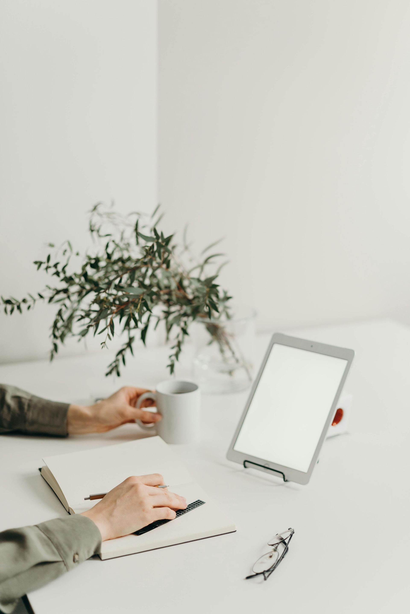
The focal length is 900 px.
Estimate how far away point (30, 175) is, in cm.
169.8
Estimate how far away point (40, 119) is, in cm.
167.9
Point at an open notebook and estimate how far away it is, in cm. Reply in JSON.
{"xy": [114, 471], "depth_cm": 128.6}
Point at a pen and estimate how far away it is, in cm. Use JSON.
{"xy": [104, 494], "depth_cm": 122.1}
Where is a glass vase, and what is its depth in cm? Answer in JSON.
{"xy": [224, 352], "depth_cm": 167.2}
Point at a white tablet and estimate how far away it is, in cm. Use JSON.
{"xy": [290, 407], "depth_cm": 133.9}
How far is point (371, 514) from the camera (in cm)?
121.1
